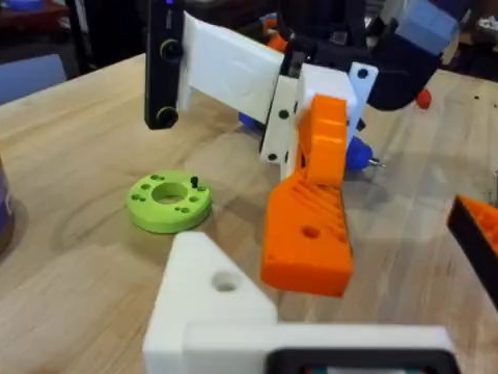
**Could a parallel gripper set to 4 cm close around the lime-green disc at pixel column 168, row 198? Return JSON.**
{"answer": false}

